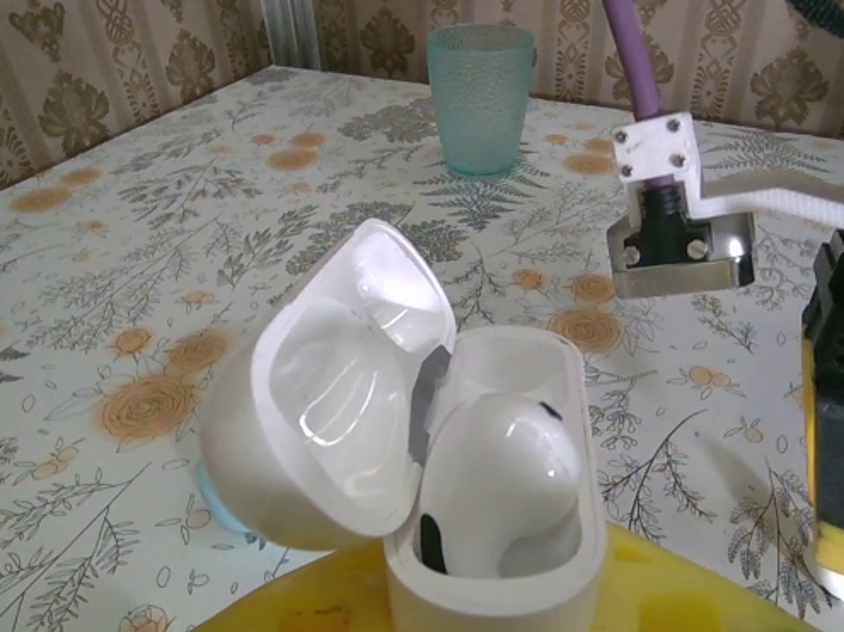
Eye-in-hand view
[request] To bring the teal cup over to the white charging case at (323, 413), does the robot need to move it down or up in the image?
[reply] down
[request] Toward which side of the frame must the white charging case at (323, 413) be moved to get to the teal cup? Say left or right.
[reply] right
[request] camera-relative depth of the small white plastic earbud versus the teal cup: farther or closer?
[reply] closer
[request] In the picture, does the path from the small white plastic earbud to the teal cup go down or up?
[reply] up
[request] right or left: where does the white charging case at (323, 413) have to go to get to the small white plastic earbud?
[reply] right
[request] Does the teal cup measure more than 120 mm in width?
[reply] No.
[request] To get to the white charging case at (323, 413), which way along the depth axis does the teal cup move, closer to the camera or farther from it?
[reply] closer
